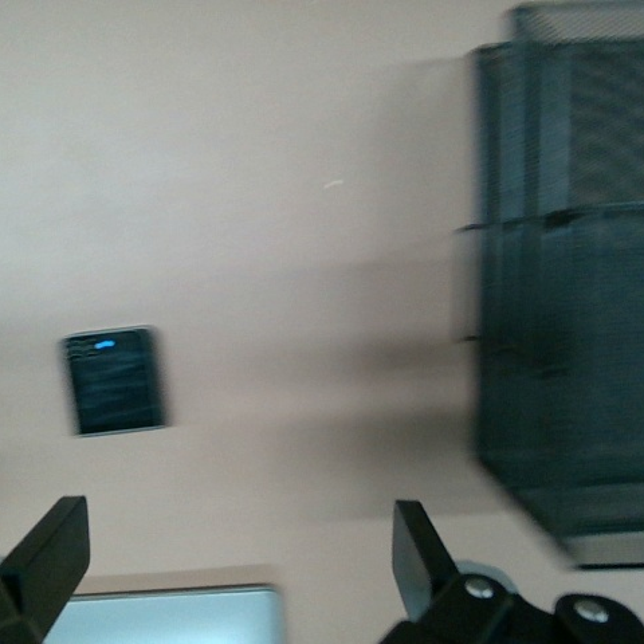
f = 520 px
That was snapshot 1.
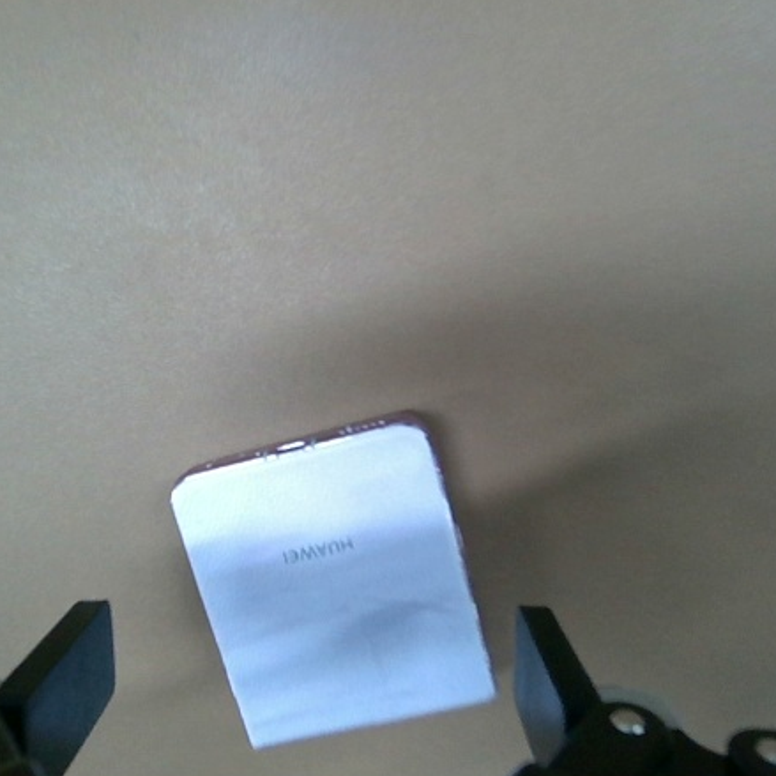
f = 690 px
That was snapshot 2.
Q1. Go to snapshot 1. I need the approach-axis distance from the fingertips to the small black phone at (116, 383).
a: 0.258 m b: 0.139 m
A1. a

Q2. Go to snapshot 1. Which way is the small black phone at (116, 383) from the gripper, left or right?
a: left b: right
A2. a

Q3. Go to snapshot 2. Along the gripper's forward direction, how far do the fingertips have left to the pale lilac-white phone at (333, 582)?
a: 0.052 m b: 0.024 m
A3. b

